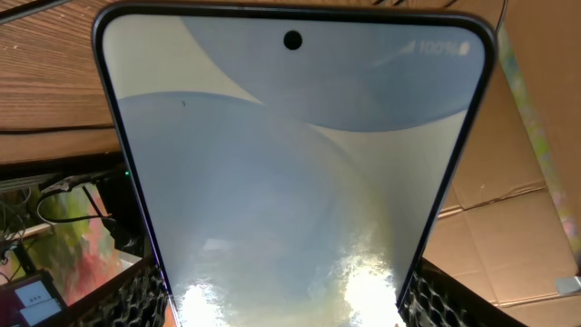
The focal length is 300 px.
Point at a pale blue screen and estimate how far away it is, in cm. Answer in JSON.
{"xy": [290, 173], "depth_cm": 7.0}
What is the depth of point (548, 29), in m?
0.56
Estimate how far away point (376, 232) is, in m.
0.08
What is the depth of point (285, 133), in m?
0.07
